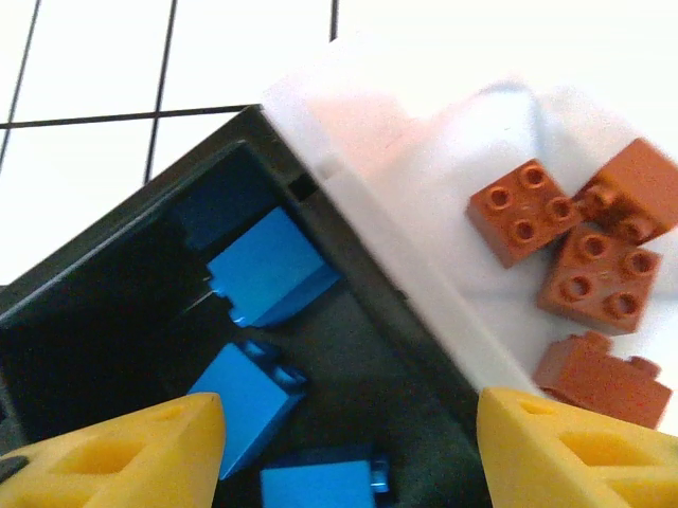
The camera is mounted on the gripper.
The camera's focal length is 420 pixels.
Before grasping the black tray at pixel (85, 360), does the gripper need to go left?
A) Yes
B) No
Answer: A) Yes
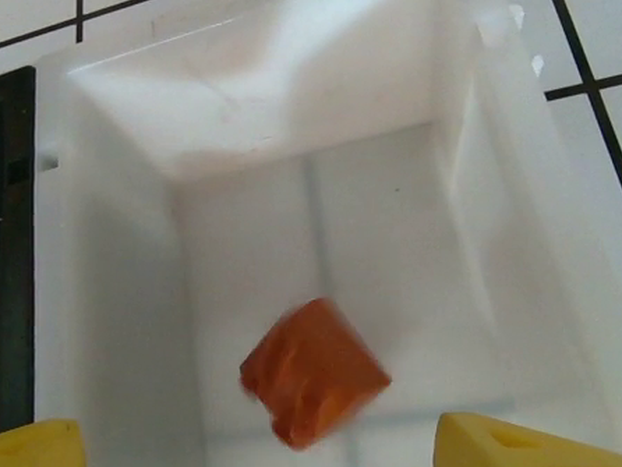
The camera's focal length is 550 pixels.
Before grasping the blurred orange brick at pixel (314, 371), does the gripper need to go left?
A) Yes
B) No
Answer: B) No
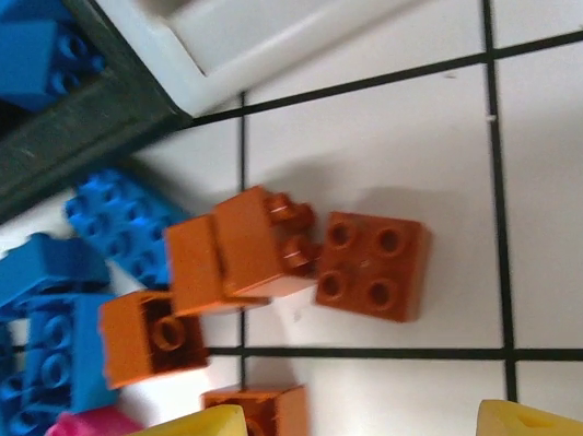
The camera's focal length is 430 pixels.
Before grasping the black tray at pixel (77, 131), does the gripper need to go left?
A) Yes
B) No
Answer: A) Yes
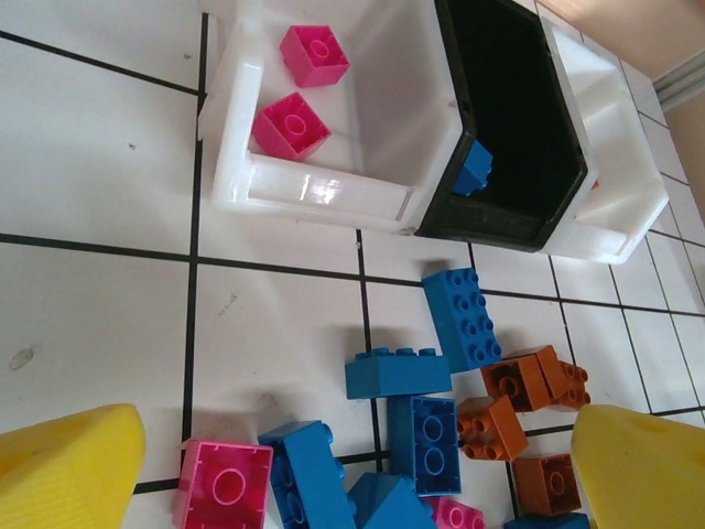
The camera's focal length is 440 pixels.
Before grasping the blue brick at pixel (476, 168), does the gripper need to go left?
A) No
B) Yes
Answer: A) No
